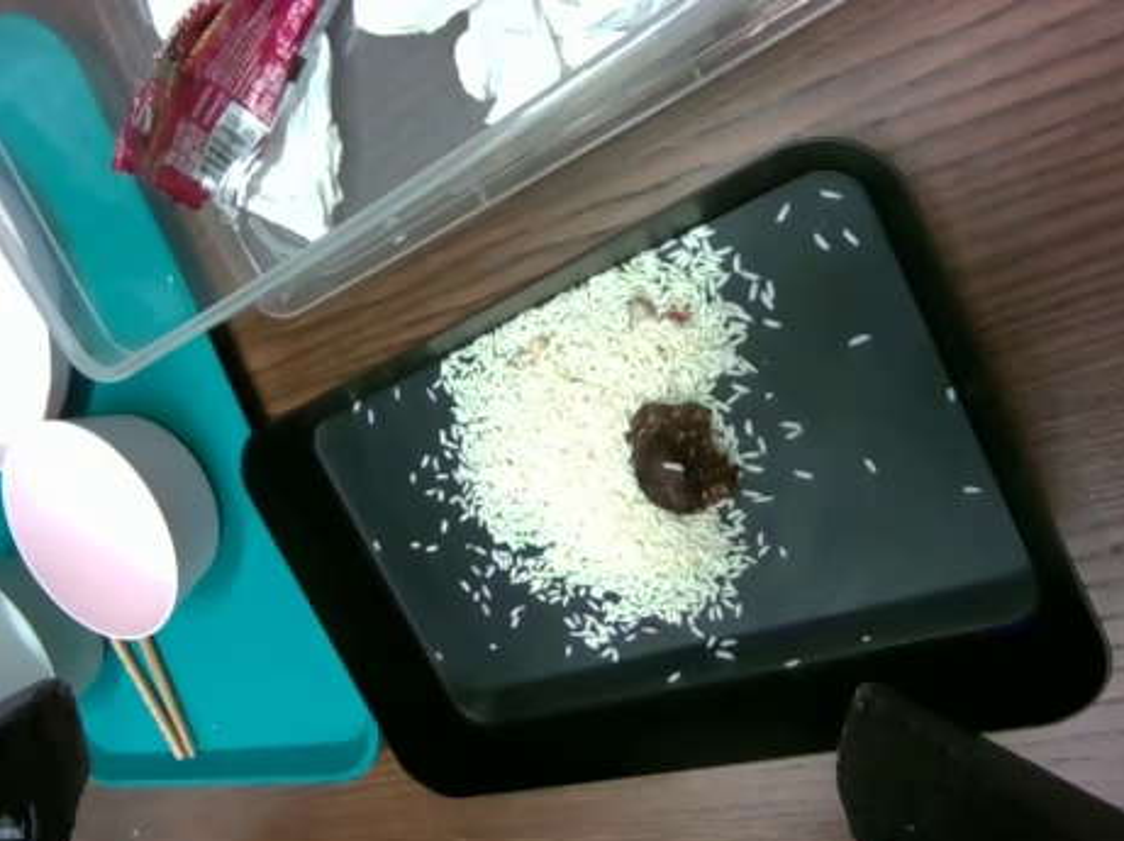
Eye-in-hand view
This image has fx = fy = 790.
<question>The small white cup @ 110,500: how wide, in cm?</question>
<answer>11.7 cm</answer>
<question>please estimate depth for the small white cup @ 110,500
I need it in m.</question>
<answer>0.416 m</answer>
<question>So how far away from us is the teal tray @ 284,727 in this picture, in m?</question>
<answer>0.453 m</answer>
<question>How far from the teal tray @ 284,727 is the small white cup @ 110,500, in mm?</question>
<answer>161 mm</answer>
